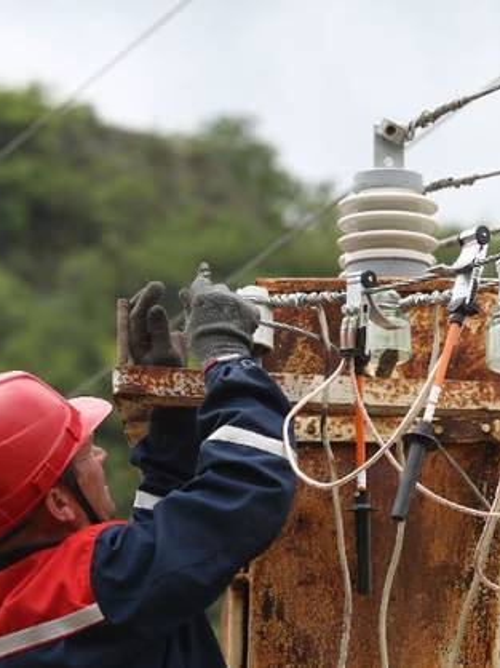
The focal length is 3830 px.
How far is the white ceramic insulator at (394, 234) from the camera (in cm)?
902.3
